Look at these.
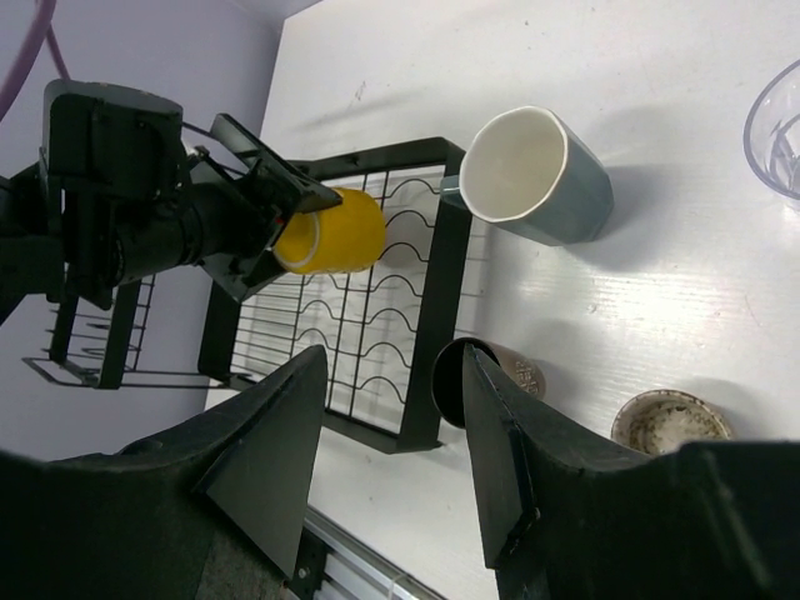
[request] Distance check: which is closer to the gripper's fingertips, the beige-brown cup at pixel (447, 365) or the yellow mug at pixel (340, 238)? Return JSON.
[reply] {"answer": "beige-brown cup"}
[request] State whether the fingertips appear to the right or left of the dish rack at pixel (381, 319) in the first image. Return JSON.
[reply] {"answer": "right"}
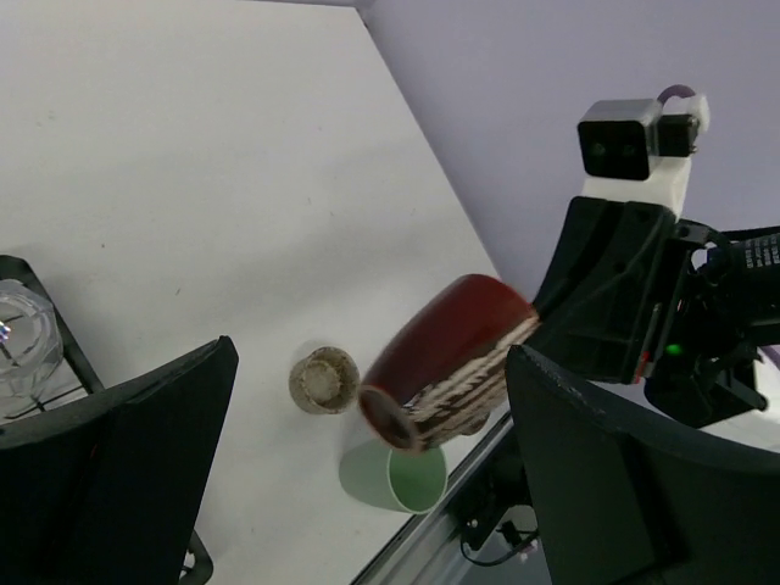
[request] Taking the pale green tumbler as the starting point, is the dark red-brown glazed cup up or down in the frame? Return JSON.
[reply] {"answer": "up"}
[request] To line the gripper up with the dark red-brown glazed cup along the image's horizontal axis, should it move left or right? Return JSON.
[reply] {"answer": "right"}
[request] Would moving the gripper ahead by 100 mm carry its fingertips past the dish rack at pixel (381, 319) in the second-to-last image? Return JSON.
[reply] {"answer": false}
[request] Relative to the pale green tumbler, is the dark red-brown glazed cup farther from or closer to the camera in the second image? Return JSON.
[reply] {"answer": "closer"}
